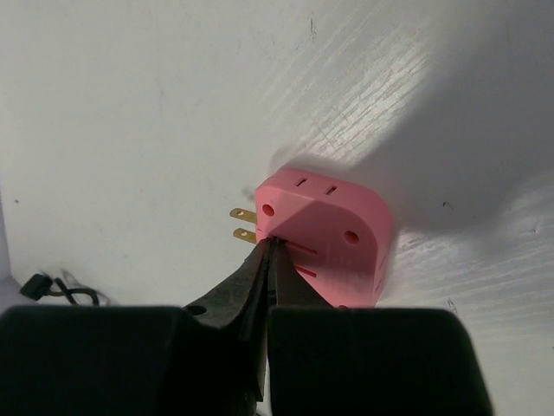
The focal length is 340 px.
Is distance camera to the surface at (432,99) smaller than 190 mm? Yes.
how much further back is the surface at (312,75) compared to the surface at (103,333)
(in millimetres) Approximately 82 mm.
Does the surface at (164,286) or the surface at (151,153) sit farther from the camera? The surface at (164,286).
The surface at (151,75) — depth? (in millimetres) Approximately 156 mm.
Is the surface at (371,273) more distant from the camera than 200 mm? No.
